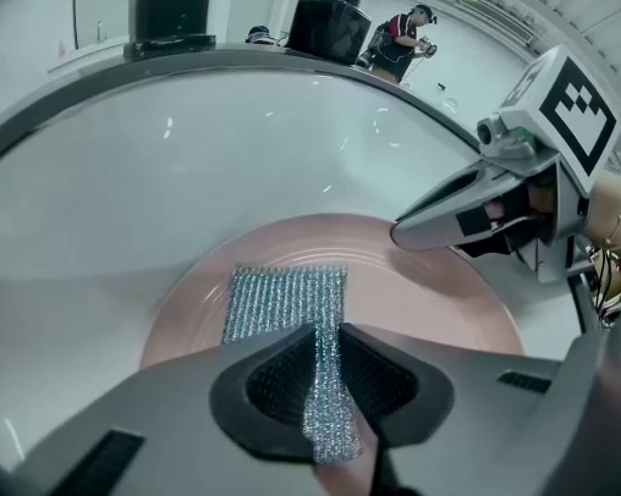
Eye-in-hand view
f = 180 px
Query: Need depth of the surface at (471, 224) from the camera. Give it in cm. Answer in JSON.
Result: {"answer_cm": 9.9}
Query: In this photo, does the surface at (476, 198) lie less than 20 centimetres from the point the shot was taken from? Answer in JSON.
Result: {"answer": true}
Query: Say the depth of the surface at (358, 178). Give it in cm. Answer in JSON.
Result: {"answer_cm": 20.1}
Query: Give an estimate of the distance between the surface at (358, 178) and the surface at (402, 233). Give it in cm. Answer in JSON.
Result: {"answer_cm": 9.6}
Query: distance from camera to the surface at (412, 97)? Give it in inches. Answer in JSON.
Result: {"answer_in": 6.2}
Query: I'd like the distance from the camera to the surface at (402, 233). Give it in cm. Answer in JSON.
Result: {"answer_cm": 13.7}
